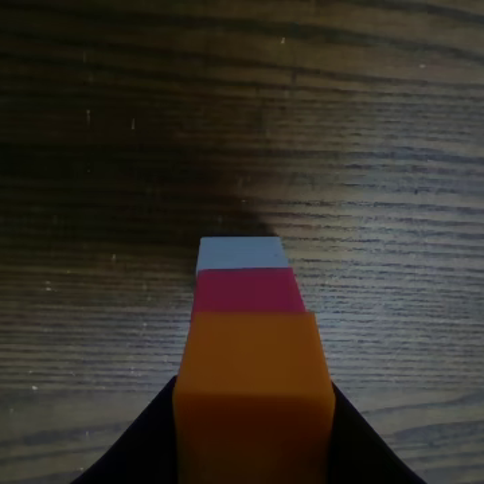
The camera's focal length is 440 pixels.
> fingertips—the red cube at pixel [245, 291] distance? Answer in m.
0.026
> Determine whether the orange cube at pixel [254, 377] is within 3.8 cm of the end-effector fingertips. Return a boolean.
True
